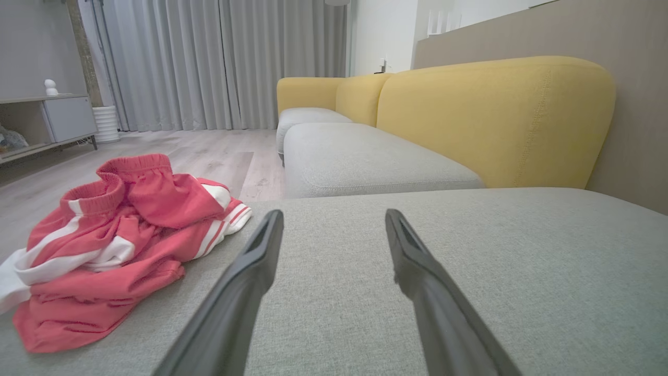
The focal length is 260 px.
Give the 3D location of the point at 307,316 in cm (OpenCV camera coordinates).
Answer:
(-2.4, 10.4, 22.3)

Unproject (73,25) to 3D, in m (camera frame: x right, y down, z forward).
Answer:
(-2.475, -1.643, 2.223)

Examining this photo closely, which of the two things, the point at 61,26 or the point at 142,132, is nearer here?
the point at 61,26

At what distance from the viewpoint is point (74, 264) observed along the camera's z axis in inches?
8.05

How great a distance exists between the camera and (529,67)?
0.681 metres

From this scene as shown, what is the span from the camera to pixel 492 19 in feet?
3.625

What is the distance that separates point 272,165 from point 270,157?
0.879 feet

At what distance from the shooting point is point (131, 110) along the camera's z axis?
10.517ft

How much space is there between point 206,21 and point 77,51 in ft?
4.545

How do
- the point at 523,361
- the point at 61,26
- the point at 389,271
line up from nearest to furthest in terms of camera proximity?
1. the point at 523,361
2. the point at 389,271
3. the point at 61,26

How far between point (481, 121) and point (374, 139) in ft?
1.261

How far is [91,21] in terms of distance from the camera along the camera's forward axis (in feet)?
8.790

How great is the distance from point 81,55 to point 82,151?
0.972 meters

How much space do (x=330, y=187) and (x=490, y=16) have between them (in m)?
1.567

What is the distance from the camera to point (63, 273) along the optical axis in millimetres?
202

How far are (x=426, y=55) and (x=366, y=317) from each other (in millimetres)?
1851

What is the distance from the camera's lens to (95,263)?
0.220 metres

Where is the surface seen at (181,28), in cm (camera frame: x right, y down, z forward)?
(-185.6, -207.2, 298.9)

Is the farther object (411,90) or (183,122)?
(183,122)

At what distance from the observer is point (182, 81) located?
3214 mm

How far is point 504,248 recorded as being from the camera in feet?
1.028

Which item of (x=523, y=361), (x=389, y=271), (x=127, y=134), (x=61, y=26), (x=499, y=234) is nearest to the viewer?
(x=523, y=361)
